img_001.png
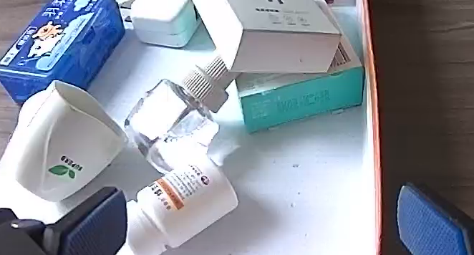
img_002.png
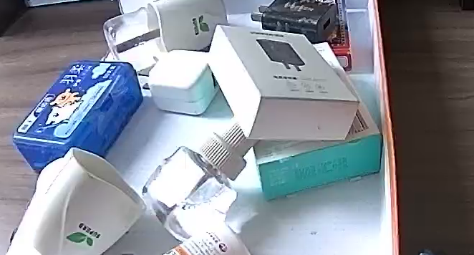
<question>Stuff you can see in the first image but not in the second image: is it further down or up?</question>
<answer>down</answer>
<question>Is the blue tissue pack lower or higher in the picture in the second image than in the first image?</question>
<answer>lower</answer>
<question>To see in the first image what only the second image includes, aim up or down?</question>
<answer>up</answer>
